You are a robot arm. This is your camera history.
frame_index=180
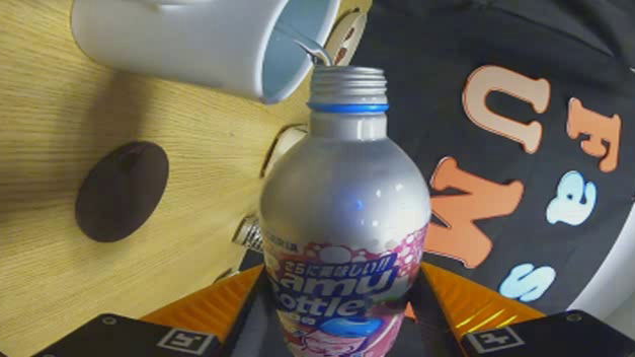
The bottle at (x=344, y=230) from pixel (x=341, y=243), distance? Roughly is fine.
6 millimeters
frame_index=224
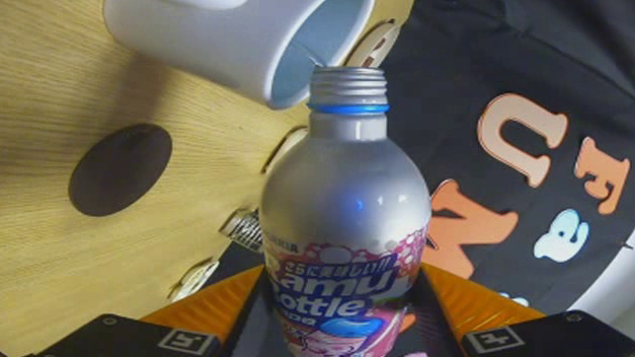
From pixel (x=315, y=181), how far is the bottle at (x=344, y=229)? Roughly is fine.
20 millimeters
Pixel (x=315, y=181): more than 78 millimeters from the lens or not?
yes
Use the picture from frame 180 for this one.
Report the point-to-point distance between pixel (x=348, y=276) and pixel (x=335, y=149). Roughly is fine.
51 millimeters
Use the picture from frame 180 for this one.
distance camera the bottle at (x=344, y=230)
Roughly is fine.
103 millimeters
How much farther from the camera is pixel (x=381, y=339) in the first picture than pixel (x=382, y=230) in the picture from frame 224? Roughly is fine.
30 millimeters
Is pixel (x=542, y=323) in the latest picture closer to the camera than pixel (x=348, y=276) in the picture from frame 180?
yes
